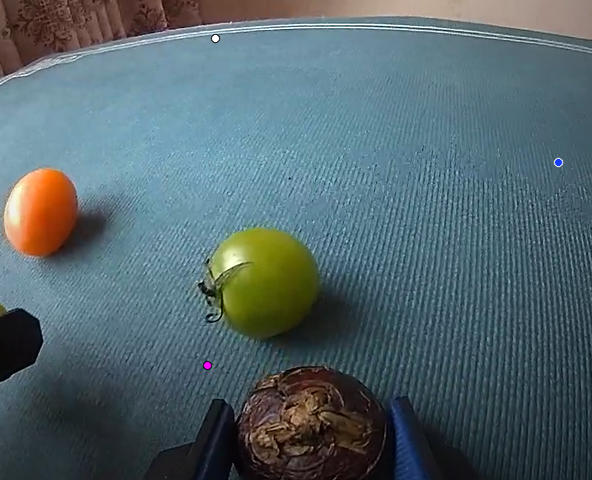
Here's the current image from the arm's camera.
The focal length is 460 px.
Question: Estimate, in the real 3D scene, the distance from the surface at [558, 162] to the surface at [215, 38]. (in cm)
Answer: 32.0 centimeters

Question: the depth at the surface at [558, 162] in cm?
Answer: 20.5 centimeters

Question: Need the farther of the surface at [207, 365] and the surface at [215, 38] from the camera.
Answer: The surface at [215, 38]

